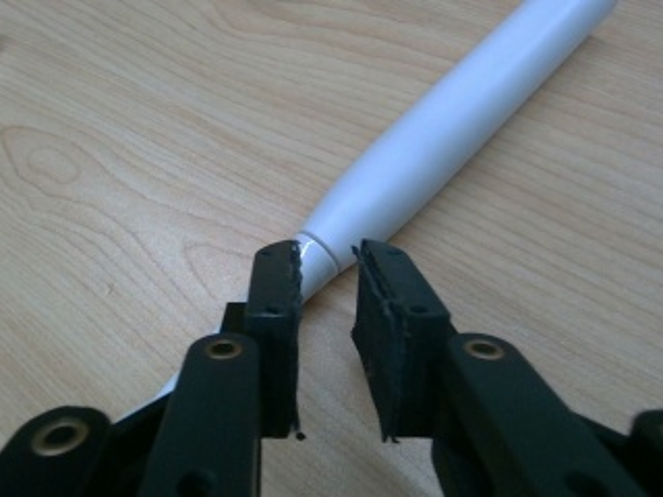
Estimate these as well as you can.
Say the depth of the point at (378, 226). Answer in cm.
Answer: 13.1 cm.
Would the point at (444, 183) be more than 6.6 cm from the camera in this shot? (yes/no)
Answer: Yes.
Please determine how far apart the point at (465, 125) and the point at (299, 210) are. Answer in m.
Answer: 0.057 m.
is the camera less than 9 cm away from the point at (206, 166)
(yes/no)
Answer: No.
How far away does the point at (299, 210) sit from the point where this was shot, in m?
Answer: 0.147 m.
